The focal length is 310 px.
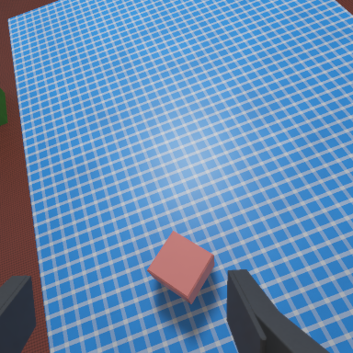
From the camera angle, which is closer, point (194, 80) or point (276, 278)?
point (276, 278)

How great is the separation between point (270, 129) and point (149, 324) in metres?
0.264

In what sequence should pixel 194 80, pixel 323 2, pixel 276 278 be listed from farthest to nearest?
pixel 323 2 → pixel 194 80 → pixel 276 278

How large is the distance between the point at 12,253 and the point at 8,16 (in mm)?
1677

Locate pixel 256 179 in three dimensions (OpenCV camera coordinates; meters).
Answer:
(0.092, 0.004, 0.359)

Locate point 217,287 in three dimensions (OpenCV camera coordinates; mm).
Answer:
(40, 110, 308)

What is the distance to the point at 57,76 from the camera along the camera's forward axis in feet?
1.596

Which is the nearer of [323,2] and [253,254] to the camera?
[253,254]

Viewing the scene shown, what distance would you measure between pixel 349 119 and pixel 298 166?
0.092 metres

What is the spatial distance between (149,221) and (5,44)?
2029mm

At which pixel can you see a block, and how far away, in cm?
(182,267), 27.7 cm

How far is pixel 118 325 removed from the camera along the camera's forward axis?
30.1 cm

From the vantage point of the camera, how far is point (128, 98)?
44.5 cm

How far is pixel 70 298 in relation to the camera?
0.319m

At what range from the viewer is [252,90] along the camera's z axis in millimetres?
423

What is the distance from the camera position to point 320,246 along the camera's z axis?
1.037ft

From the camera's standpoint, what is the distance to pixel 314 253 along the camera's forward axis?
0.314 metres

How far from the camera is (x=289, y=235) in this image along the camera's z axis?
0.325 m
